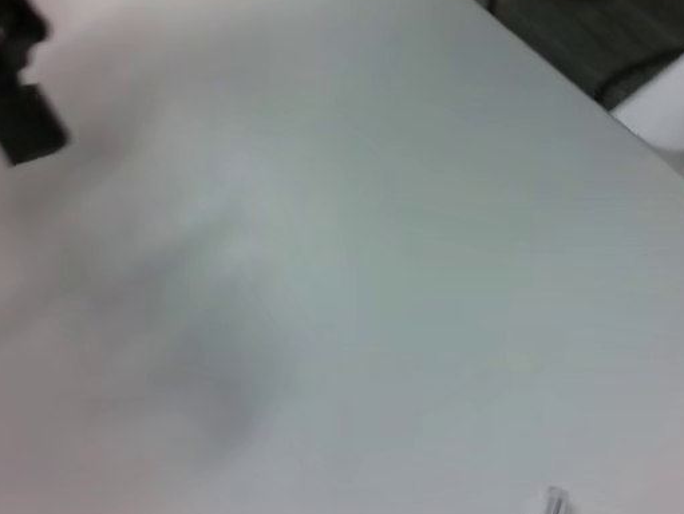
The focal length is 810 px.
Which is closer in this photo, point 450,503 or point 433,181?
point 450,503

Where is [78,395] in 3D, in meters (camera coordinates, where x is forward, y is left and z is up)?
(0.302, 0.097, -0.051)

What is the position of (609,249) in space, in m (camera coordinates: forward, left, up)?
(0.287, -0.093, 0.003)

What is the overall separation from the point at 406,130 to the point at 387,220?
0.041 m

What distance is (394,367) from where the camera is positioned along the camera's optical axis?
28.3cm

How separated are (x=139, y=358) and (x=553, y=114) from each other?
0.597 feet

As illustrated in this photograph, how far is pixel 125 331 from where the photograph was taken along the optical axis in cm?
31.0

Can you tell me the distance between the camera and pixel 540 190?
302 millimetres

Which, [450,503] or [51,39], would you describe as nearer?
[450,503]

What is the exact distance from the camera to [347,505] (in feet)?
0.875

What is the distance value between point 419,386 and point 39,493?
139mm

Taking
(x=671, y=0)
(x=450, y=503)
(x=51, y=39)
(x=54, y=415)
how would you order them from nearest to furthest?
(x=450, y=503), (x=54, y=415), (x=51, y=39), (x=671, y=0)

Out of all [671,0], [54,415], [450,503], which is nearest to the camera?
[450,503]

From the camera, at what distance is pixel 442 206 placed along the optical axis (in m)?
0.306

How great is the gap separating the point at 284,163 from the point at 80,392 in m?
0.118

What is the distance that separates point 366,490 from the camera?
26.7 cm

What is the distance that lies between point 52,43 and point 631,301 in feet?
0.923

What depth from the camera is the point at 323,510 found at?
0.878 ft

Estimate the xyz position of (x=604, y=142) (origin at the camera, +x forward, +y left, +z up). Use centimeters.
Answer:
(30.6, -9.7, 4.3)

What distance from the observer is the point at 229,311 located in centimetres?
30.5

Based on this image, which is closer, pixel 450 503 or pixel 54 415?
pixel 450 503

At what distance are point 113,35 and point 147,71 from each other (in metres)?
0.031

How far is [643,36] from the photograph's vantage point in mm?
921
